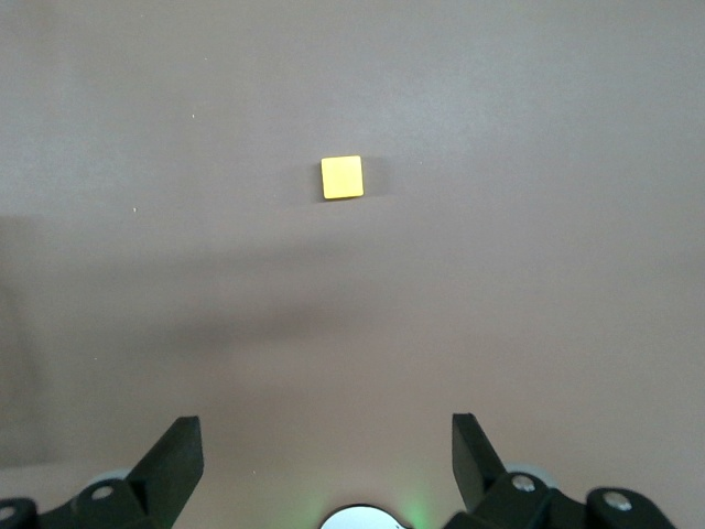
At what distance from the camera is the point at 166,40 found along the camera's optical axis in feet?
1.791

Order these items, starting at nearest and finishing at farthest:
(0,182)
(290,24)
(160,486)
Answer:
(160,486) → (290,24) → (0,182)

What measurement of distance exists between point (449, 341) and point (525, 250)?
0.170 meters

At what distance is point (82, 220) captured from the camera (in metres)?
0.596

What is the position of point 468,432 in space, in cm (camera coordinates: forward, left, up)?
(13.2, -3.5, -5.2)

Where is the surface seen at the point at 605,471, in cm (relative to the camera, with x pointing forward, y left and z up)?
(67.6, -40.1, -32.8)

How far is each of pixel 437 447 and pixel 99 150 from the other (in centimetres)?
66.0

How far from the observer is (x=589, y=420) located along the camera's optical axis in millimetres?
658

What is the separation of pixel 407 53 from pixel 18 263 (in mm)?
620

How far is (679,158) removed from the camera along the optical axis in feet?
1.880

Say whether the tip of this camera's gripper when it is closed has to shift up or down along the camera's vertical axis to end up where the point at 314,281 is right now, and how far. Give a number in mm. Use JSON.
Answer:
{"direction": "up", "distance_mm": 38}

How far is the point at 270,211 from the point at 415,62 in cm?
27.5

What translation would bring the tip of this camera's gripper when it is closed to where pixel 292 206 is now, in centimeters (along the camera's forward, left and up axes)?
(42.8, 7.6, 14.2)

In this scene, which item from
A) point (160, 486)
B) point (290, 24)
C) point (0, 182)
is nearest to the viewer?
point (160, 486)

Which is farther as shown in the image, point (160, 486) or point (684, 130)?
point (684, 130)

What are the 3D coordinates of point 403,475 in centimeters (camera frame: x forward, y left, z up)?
(68.1, -7.8, -33.6)

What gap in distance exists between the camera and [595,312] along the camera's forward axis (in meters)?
0.621

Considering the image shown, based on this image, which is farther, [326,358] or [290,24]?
[326,358]

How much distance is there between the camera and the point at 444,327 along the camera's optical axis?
628 mm

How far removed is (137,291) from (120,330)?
0.223 ft

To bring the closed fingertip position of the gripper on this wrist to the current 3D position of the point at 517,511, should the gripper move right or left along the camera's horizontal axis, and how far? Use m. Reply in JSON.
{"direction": "right", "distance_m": 0.047}

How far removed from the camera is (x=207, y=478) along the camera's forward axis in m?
0.684

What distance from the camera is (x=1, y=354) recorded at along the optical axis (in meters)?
0.640

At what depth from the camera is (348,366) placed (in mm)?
642

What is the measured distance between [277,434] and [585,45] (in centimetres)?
70.2

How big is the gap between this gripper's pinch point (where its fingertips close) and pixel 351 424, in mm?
533

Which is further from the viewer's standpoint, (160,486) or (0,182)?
(0,182)
